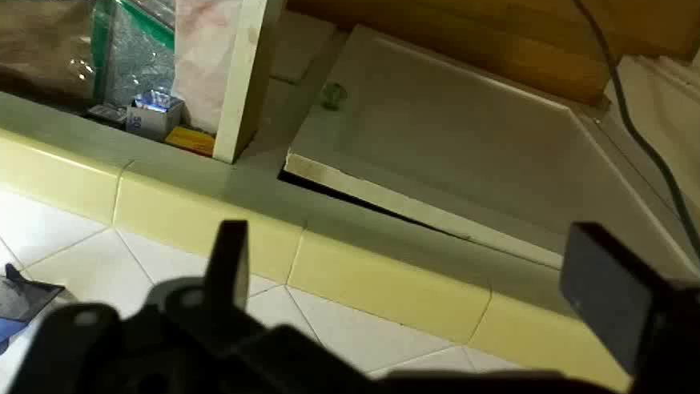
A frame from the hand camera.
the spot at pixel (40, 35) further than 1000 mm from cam No
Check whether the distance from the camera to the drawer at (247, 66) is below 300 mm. No
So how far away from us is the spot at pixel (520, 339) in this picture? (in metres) 0.484 m or so.
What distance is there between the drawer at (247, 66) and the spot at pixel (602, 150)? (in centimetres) I'd say 65.0 cm.
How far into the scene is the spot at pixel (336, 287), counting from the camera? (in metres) 0.479 m from the camera.
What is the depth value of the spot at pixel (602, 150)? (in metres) Its depth is about 0.955 m.
